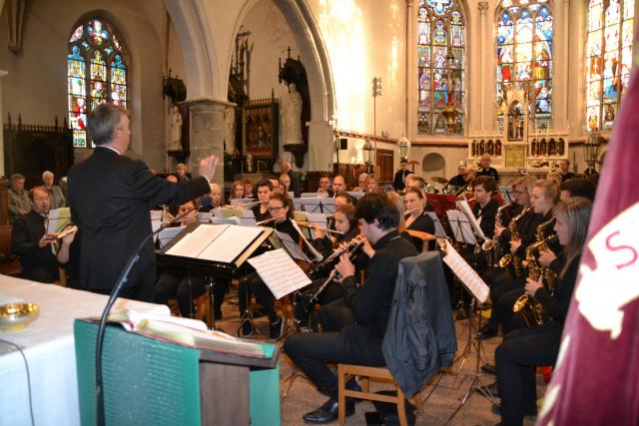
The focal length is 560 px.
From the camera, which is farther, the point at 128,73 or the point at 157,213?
the point at 128,73

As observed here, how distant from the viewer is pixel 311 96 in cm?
1466

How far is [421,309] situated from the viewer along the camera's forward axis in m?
2.99

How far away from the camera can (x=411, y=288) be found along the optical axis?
298 centimetres

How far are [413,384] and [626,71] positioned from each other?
17.1m

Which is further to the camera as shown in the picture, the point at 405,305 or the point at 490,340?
the point at 490,340

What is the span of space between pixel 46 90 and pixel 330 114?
759cm

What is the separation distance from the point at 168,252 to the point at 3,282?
1372 millimetres

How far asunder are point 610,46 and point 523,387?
1734 centimetres

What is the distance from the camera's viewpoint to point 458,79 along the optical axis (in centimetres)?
2056

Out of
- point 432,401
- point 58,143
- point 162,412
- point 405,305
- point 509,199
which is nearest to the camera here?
point 162,412

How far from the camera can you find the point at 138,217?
3.17 m

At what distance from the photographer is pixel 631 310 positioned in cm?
82

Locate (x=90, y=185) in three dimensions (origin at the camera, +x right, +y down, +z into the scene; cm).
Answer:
(-126, -15, 311)

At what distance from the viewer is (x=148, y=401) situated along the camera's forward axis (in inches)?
63.6

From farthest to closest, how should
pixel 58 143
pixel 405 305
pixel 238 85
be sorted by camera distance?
1. pixel 238 85
2. pixel 58 143
3. pixel 405 305

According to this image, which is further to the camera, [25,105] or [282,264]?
[25,105]

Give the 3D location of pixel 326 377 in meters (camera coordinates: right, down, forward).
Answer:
(0.05, 1.05, 3.59)

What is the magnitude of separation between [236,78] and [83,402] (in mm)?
15878

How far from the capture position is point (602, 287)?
0.83 m

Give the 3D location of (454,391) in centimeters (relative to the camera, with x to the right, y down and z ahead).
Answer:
(100, 132, 416)

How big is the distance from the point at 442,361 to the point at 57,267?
4.39 m

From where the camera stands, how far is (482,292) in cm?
367
